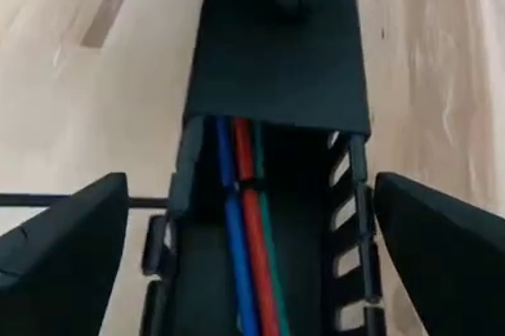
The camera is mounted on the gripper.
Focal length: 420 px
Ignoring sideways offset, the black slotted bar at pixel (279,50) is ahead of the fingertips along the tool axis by 0.034 meters.
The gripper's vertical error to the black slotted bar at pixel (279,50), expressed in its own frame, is 0.031 meters up.
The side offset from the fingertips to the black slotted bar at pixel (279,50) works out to 0.009 meters to the right.
